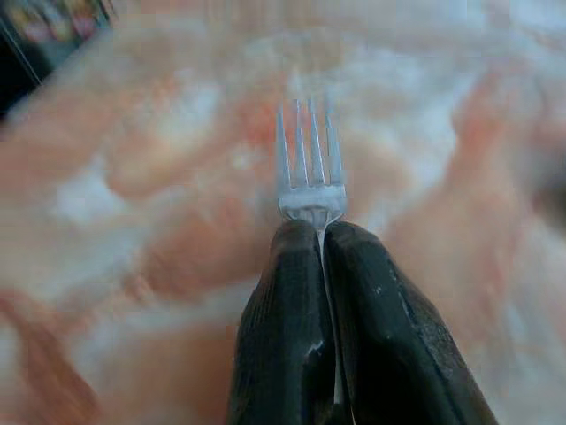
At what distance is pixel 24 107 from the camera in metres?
0.21

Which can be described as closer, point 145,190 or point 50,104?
point 145,190

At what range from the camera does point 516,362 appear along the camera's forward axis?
0.302ft

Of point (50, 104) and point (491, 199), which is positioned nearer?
point (491, 199)

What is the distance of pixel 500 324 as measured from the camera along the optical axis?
9.9 cm

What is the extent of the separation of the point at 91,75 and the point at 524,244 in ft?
0.84

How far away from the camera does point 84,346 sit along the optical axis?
10.5cm

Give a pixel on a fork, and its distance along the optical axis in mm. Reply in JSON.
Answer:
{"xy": [311, 198], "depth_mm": 134}

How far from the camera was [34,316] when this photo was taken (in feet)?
0.37

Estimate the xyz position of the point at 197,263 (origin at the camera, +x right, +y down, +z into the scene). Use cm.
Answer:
(-2.9, 1.8, 12.1)

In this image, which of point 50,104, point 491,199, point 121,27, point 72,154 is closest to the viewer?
point 491,199

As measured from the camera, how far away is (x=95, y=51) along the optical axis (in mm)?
266

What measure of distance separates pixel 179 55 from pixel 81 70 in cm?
6.7

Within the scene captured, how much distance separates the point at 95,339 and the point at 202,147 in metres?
0.09

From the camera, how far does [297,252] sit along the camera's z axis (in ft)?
0.25

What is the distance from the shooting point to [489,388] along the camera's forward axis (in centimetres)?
8.8

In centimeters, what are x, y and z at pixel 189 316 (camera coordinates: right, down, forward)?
(-2.9, 3.2, 10.8)
